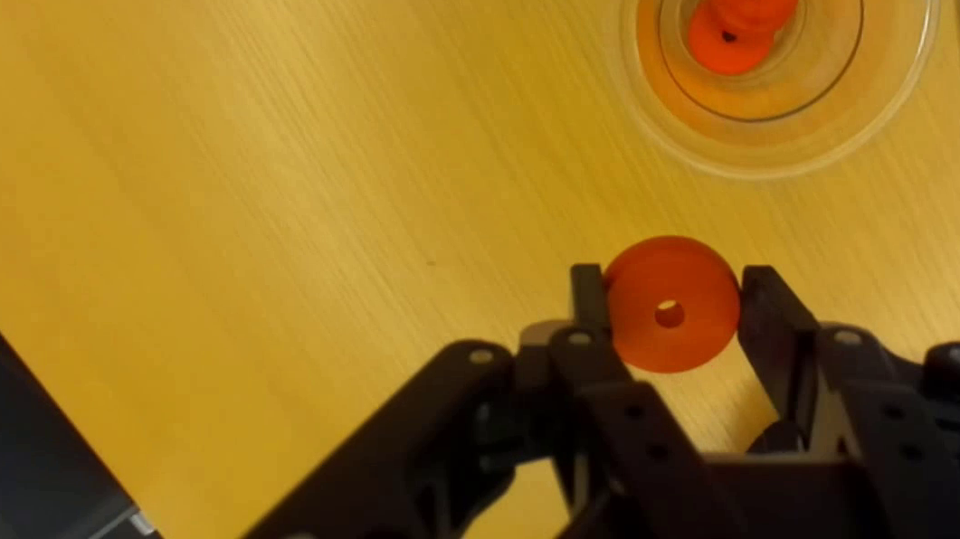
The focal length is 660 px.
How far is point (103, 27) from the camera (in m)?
0.367
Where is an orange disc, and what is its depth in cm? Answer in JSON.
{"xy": [670, 282], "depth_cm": 16.4}
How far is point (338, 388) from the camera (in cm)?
40.7
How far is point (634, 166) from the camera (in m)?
0.330
